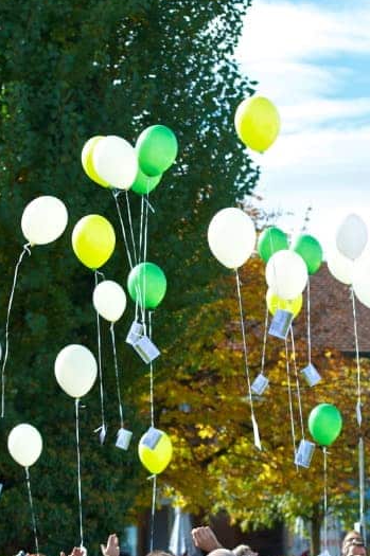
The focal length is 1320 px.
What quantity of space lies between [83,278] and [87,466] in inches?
98.7

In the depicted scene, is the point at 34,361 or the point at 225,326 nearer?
the point at 34,361

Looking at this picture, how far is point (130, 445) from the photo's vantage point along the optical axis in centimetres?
1798

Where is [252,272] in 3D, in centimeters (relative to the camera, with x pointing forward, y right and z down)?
(2804, 144, -11)

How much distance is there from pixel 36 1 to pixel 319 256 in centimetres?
599

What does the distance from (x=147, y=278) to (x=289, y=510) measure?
18540mm

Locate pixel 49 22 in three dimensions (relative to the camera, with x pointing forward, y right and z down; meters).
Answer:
(17.17, -1.73, -3.26)

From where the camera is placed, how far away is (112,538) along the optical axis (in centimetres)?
804

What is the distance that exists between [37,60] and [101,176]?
208 inches

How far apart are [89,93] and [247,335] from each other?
34.5 feet

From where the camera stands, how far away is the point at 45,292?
1698 cm

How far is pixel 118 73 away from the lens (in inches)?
715

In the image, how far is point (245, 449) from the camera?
26.2 m

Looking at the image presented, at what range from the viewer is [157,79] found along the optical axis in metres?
18.6

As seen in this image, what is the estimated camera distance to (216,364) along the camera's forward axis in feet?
83.0

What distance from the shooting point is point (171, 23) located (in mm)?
18764

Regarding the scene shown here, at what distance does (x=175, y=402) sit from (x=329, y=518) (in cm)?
1032

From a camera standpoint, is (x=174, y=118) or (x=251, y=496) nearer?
(x=174, y=118)

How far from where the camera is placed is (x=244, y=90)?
1939 cm

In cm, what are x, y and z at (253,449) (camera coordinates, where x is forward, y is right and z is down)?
(2621, 137, 342)

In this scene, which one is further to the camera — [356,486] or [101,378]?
[356,486]
